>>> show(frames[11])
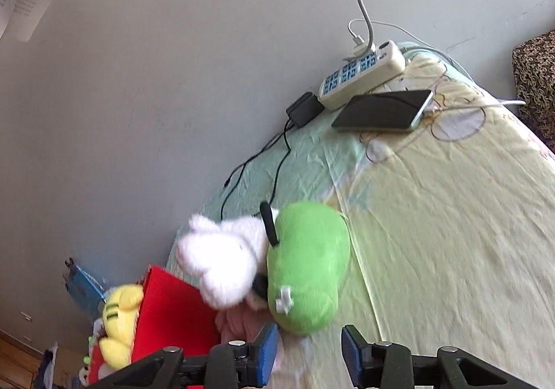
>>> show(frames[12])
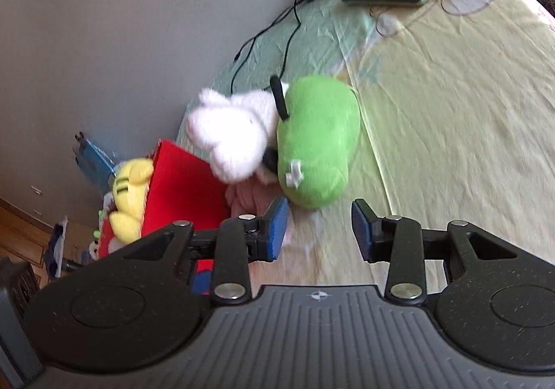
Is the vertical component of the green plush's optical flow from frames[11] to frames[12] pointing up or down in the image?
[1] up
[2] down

1

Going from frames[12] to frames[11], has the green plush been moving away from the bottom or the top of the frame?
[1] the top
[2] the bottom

1

